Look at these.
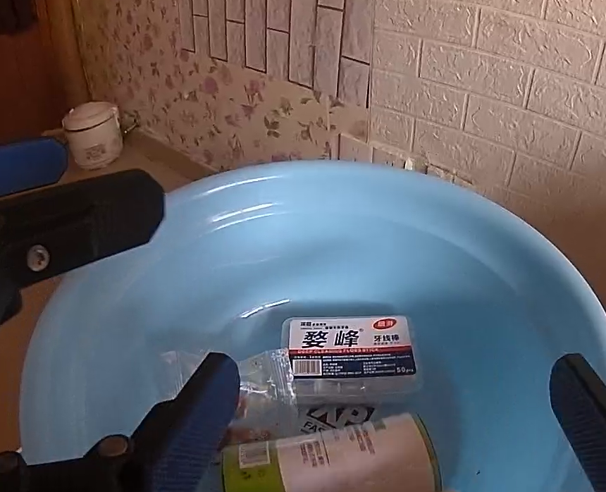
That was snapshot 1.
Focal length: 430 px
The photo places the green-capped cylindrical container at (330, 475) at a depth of 160 mm.
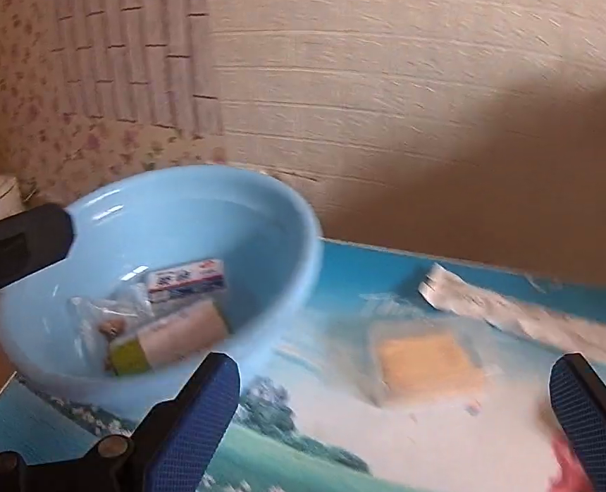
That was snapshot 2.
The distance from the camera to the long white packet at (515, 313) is 322 mm.
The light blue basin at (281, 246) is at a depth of 345 mm.
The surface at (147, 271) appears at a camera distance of 404 mm.
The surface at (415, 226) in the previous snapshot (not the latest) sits 244 mm from the camera.
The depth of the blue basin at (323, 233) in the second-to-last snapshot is 265 mm.
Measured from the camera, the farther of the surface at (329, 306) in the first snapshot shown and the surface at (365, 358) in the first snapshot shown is the surface at (329, 306) in the first snapshot shown.
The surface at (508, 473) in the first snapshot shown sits 157 mm from the camera.
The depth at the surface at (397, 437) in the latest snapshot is 267 mm.
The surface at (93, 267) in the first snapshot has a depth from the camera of 200 mm.
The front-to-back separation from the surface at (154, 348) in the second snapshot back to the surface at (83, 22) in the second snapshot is 661 mm.
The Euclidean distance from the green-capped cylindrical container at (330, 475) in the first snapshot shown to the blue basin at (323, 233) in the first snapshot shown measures 147 mm.
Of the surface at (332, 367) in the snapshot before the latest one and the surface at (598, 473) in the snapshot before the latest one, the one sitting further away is the surface at (332, 367) in the snapshot before the latest one.
